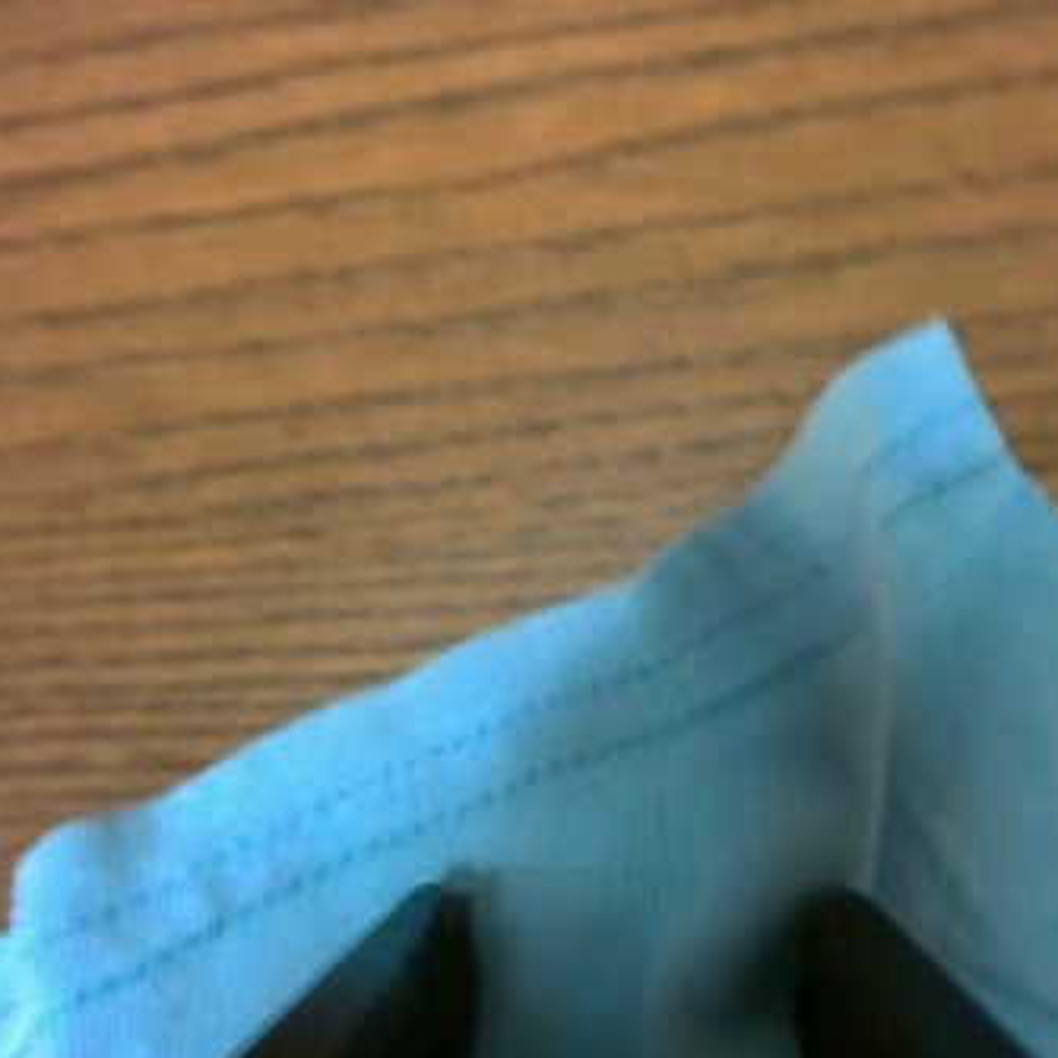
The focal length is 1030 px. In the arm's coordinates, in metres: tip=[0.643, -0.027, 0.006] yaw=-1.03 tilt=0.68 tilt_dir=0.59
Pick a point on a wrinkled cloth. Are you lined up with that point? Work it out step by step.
Wrinkled cloth: at (866, 701)
Going straight down, the gripper lands at: (634, 935)
Gap right in the image ≈ 0.024 m
Gap up in the image ≈ 0.024 m
Image right, in the arm's axes = (cos(yaw), sin(yaw)) = (cos(-1.03), sin(-1.03)) = (0.515, -0.857)
Image up, in the arm's axes = (-sin(yaw), cos(yaw)) = (0.857, 0.515)
Move = gap right × image right + gap up × image up = 0.024 × (0.515, -0.857) + 0.024 × (0.857, 0.515) = (0.033, -0.008) m
New position = tip + move = (0.643, -0.027) + (0.033, -0.008) = (0.676, -0.035) m
Distance to move = √(0.033² + (-0.008)²) = 0.034 m
Lined up (within 0.02 m)? 0.034 ≥ 0.02, so no
